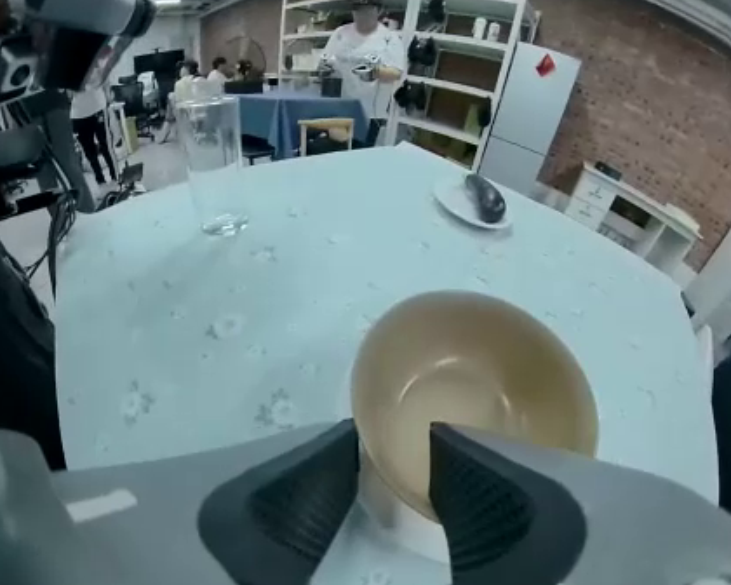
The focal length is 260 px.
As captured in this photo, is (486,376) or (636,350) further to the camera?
(636,350)

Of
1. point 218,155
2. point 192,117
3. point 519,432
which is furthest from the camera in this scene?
point 218,155

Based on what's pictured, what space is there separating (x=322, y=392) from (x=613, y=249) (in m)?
0.531

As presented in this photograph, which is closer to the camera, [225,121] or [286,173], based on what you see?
[225,121]

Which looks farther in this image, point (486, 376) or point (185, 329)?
point (185, 329)

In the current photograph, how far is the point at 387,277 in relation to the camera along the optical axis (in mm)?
237

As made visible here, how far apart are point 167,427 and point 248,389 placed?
5.2 cm

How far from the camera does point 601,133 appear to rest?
1.679 m

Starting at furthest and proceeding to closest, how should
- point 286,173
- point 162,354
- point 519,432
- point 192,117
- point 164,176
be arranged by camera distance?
1. point 164,176
2. point 286,173
3. point 192,117
4. point 162,354
5. point 519,432

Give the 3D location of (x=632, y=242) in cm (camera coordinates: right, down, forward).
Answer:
(261.8, -50.2, 182.4)

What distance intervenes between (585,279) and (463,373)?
0.281m

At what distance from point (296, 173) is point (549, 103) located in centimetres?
229.2

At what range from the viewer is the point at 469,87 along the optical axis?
1.813 metres

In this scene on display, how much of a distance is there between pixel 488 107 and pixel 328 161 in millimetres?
2121

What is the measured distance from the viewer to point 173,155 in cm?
283.1

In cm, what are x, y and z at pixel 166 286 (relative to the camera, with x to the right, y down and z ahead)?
(-17.1, -0.5, 20.0)

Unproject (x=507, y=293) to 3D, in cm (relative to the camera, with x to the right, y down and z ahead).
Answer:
(13.9, 0.1, 23.6)

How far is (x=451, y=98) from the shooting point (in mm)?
2432

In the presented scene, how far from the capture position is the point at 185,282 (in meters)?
0.205

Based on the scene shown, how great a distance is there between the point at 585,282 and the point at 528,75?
2.325 meters

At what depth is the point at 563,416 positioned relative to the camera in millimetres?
105

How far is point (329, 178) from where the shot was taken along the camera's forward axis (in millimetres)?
404

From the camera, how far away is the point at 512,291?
0.240m
